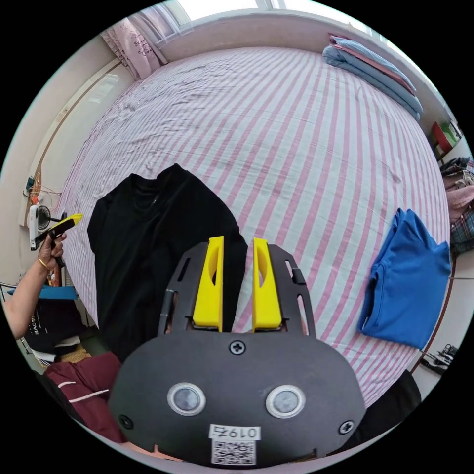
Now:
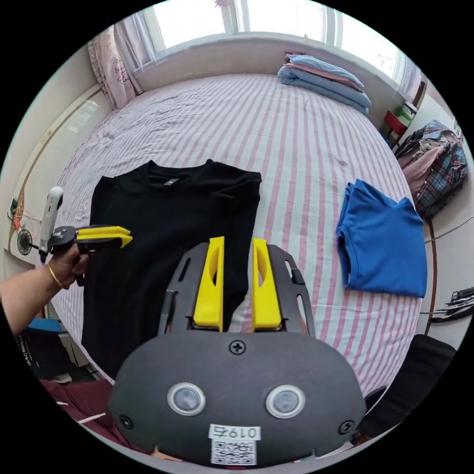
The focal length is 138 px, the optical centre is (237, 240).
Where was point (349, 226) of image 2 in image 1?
[386, 267]
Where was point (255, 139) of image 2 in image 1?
[298, 126]
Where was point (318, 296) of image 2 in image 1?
[329, 334]
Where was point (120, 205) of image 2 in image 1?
[134, 191]
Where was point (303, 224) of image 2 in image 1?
[340, 253]
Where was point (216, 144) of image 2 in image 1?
[248, 127]
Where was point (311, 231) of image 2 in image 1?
[345, 263]
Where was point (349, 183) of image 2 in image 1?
[399, 210]
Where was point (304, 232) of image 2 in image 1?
[338, 263]
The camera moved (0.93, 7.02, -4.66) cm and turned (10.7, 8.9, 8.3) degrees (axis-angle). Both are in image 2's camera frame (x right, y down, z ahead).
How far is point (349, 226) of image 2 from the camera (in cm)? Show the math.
Same point in image 1: (386, 267)
Lens distortion: too large to triangulate
Depth ≈ 22.8 cm
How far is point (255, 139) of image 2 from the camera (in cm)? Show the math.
Same point in image 1: (298, 126)
Lens distortion: too large to triangulate
Depth ≈ 34.1 cm
